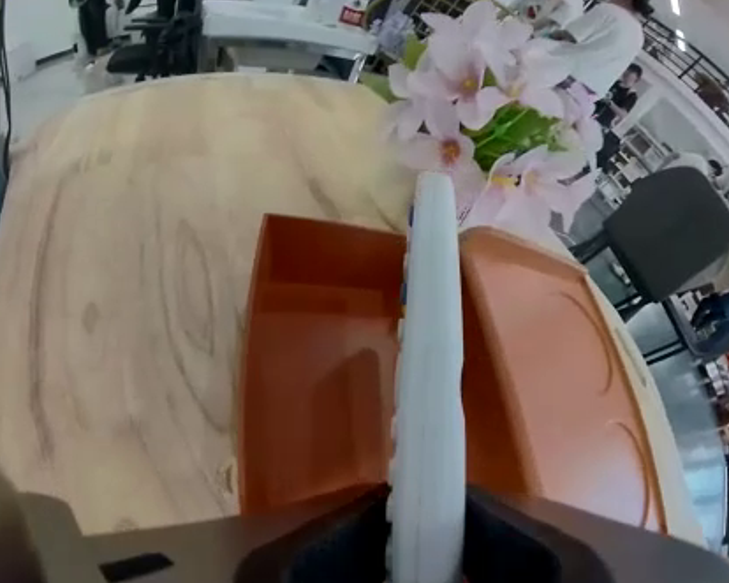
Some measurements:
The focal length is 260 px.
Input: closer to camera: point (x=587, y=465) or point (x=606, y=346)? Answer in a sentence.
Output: That would be point (x=587, y=465).
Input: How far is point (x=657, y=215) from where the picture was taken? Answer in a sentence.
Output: It's roughly 57.6 cm from the lens.
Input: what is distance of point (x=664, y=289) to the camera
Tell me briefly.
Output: Estimated at 57.6 cm.
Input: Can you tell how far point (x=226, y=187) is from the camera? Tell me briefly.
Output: Around 24.4 cm.
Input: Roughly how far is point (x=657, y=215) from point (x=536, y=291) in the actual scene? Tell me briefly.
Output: roughly 99.7 cm
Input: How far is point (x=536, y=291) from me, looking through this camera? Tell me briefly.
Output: 15.4 cm.
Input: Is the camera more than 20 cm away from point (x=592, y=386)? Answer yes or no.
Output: no
